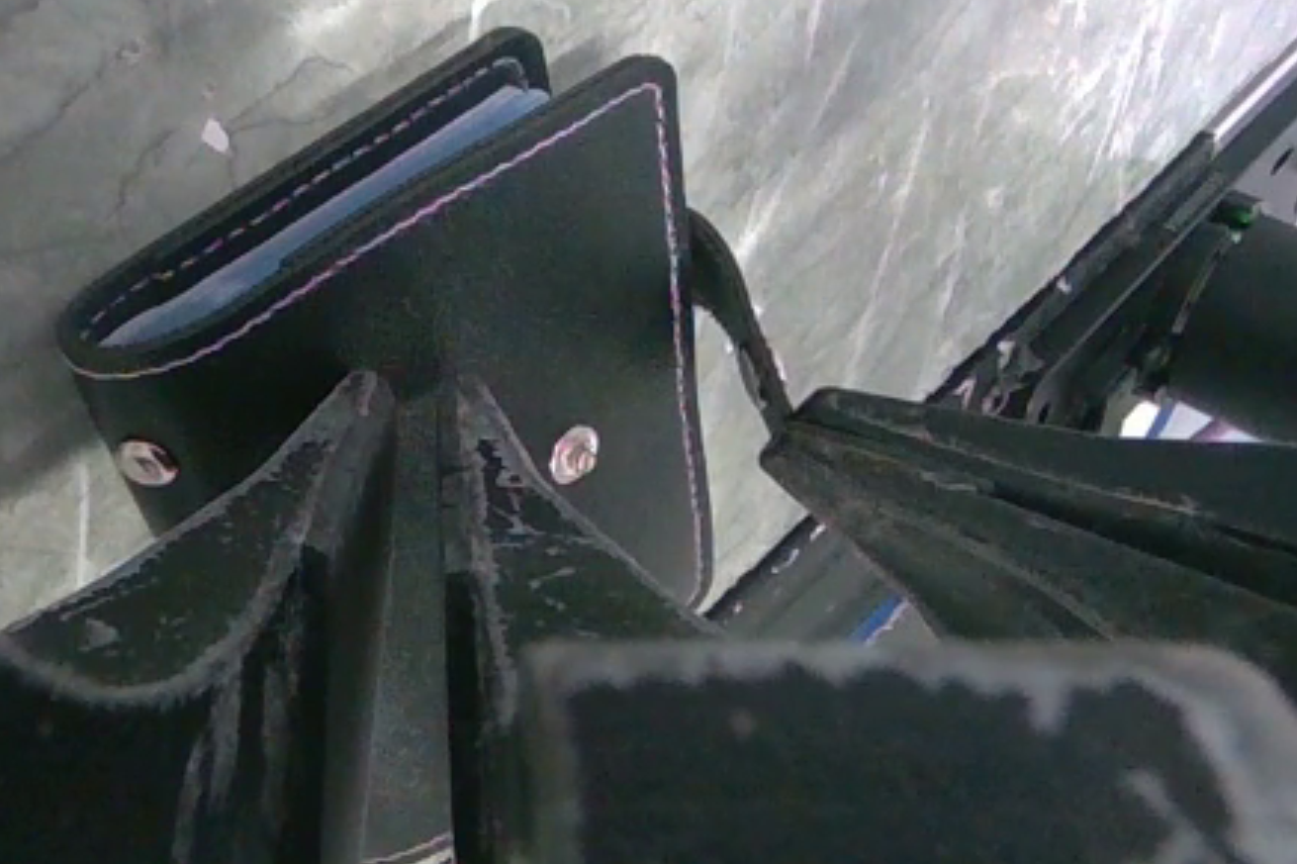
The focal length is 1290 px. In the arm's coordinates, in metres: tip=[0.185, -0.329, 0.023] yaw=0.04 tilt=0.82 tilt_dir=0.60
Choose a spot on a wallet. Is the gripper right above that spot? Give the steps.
Wallet: pixel (461, 244)
Where the gripper would land: (310, 329)
Error right in the picture: about 0.010 m
Error up in the picture: about 0.016 m
Picture right, in the arm's axes = (cos(yaw), sin(yaw)) = (cos(0.04), sin(0.04)) = (0.999, 0.040)
Picture up, in the arm's axes = (-sin(yaw), cos(yaw)) = (-0.040, 0.999)
Move = error right * picture right + error up * picture up = 0.010 * (0.999, 0.040) + 0.016 * (-0.040, 0.999) = (0.009, 0.016) m
Target = tip + move = (0.185, -0.329) + (0.009, 0.016) = (0.194, -0.313) m
Length of the move = sqrt(0.009^2 + 0.016^2) = 0.018 m
Lined up (within 0.02 m)? 0.018 < 0.02, so yes
